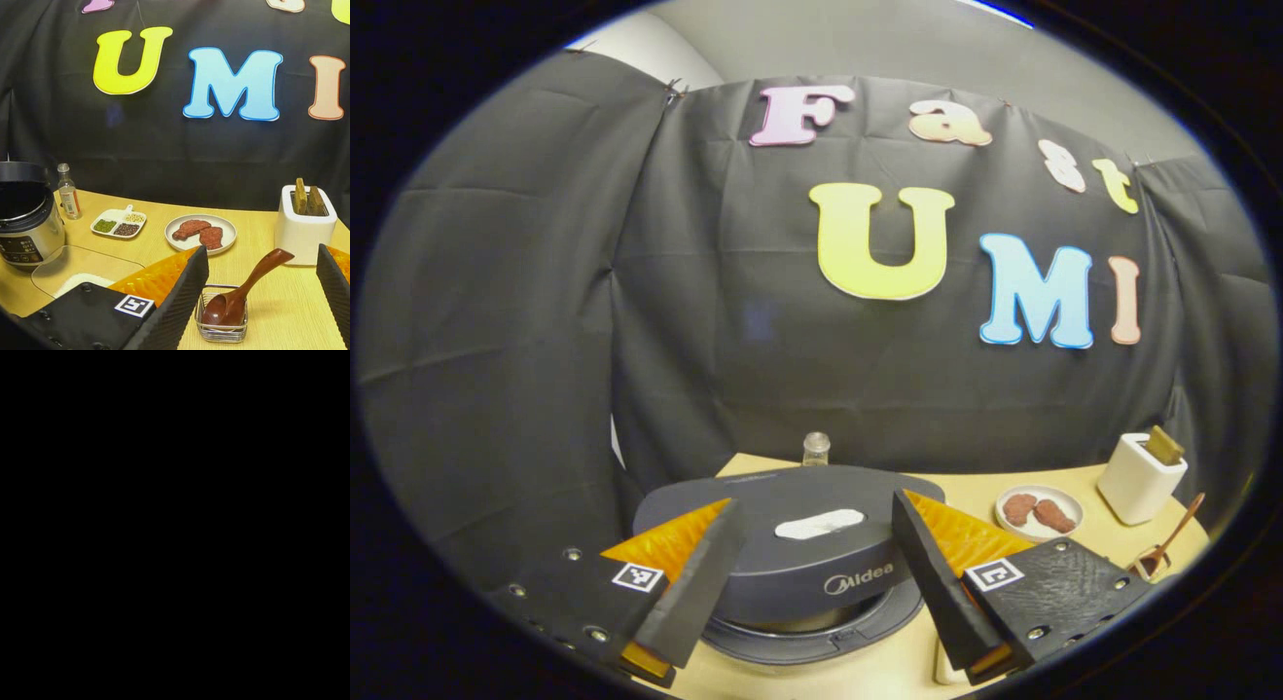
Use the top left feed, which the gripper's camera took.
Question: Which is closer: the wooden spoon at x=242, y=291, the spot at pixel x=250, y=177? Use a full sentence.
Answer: Of the wooden spoon at x=242, y=291 and the spot at pixel x=250, y=177, nearest the camera position is the wooden spoon at x=242, y=291.

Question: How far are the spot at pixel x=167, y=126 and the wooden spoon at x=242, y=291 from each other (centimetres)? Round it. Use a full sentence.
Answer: The real-world distance between the spot at pixel x=167, y=126 and the wooden spoon at x=242, y=291 is approximately 69cm.

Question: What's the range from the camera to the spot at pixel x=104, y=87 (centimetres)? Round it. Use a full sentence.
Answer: From the lens, the spot at pixel x=104, y=87 is about 83cm away.

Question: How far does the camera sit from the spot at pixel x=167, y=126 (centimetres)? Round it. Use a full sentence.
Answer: Looking through the camera, the spot at pixel x=167, y=126 is about 83cm away.

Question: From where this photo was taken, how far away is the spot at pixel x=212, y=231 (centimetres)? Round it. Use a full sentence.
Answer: The spot at pixel x=212, y=231 has a depth from the camera of 62cm.

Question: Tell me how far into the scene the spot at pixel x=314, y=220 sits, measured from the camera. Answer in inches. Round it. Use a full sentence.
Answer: The camera is separated from the spot at pixel x=314, y=220 by 15in.

